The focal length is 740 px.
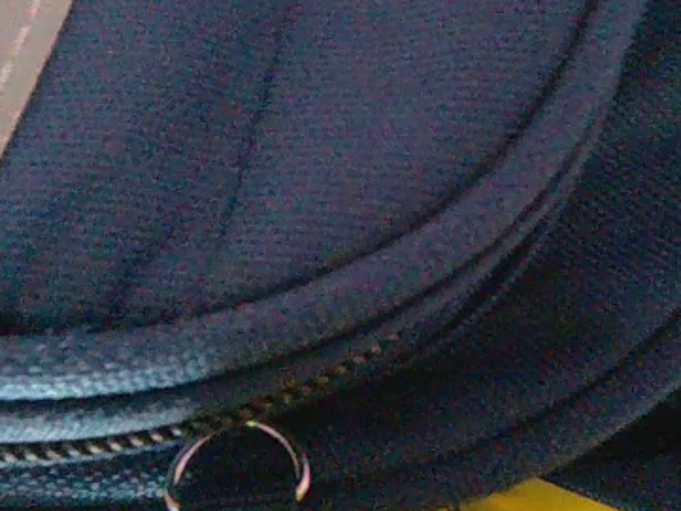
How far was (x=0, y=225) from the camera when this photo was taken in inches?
3.01

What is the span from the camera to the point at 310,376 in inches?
2.92

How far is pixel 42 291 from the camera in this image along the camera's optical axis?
7.5 cm

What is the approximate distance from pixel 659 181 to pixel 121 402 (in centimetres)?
6.4

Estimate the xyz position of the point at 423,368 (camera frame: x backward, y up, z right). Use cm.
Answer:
(-8.3, -1.3, 0.9)

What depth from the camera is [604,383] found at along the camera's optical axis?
0.265 feet

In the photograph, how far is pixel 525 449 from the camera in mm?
79

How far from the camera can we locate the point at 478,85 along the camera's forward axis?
2.86 inches

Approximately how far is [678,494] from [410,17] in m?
0.08

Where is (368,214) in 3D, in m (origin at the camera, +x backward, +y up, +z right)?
(-0.072, 0.004, 0.003)

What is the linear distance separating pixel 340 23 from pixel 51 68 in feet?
0.10

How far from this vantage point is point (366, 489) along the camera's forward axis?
0.08 m

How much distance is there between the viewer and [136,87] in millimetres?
78

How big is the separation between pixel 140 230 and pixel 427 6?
0.122ft

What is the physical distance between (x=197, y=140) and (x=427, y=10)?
0.03 meters

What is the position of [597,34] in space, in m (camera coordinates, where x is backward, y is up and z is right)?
(-0.072, 0.023, 0.026)

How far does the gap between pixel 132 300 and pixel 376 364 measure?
25 mm

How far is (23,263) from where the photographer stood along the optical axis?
7.6cm
